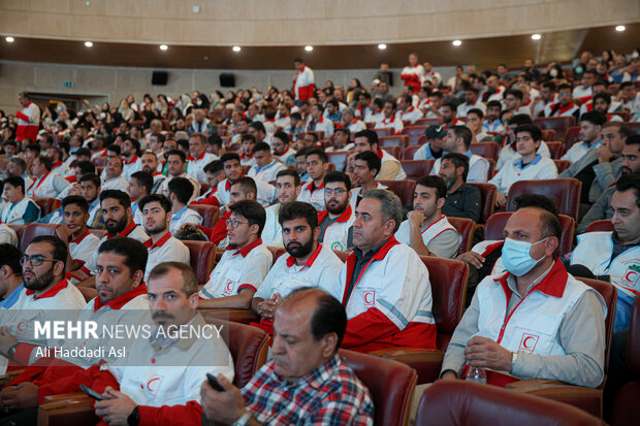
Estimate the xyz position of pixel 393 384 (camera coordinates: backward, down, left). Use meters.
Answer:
(-1.51, 0.46, -0.20)

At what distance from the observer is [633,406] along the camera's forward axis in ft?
6.11

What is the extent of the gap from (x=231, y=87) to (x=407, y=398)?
50.1 feet

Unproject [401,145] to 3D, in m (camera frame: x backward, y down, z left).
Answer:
(-6.88, -0.82, -0.99)

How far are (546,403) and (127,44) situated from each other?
13620 millimetres

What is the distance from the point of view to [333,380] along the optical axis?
1.50 metres

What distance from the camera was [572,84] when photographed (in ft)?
31.2

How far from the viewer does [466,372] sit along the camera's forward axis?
6.55ft

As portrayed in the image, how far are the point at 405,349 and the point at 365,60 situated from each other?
499 inches

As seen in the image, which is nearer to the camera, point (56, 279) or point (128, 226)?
point (56, 279)

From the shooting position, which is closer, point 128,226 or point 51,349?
point 51,349

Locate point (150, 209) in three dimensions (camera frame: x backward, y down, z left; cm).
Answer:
(-369, -2, 111)

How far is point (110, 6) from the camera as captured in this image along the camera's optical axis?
1281 cm

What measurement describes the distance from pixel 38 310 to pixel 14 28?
1219 cm

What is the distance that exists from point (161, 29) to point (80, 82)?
4348 millimetres

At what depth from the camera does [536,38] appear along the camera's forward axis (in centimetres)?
1138

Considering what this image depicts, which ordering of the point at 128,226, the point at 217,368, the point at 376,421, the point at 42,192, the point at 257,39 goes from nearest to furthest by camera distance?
the point at 376,421 → the point at 217,368 → the point at 128,226 → the point at 42,192 → the point at 257,39

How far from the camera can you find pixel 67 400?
188cm

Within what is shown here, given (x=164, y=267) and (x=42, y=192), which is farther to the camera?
(x=42, y=192)

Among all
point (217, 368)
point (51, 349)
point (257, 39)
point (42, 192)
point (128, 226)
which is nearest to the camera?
point (217, 368)

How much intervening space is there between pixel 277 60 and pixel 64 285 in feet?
40.6

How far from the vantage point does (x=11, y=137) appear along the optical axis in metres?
12.0

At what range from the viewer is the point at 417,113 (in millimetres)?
9078
